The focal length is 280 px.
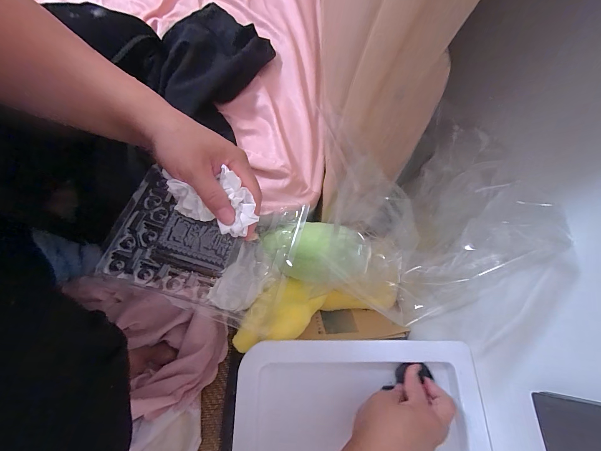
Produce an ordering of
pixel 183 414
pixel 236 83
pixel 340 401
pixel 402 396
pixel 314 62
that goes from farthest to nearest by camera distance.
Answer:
1. pixel 314 62
2. pixel 236 83
3. pixel 183 414
4. pixel 340 401
5. pixel 402 396

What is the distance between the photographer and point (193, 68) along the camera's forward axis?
0.436 meters

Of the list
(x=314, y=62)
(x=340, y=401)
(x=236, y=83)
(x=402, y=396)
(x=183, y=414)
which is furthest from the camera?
(x=314, y=62)

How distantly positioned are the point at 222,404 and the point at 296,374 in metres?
0.153

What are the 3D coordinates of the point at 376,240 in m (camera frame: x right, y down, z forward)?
(0.101, 0.020, 0.377)

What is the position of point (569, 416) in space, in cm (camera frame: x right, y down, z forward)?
(21.2, 15.0, 22.3)

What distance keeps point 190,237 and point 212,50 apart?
0.332 meters

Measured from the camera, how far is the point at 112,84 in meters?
0.245

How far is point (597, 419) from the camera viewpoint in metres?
0.206

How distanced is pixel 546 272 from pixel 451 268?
0.088 metres

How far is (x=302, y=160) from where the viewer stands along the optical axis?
475 mm

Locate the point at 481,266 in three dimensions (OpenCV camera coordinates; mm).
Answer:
(189, 43, 297)

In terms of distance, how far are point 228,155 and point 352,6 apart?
1.088m

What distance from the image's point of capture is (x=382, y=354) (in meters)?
0.342

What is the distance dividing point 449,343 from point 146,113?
1.346 ft

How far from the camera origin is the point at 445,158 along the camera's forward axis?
12.37 inches

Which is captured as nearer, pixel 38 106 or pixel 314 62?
pixel 38 106

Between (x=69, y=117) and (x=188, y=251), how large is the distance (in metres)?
0.160

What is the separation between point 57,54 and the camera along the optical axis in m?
0.233

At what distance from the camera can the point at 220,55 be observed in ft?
1.452

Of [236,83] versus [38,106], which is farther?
[236,83]

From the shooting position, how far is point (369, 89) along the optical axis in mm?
247

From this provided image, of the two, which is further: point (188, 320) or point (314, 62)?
point (314, 62)
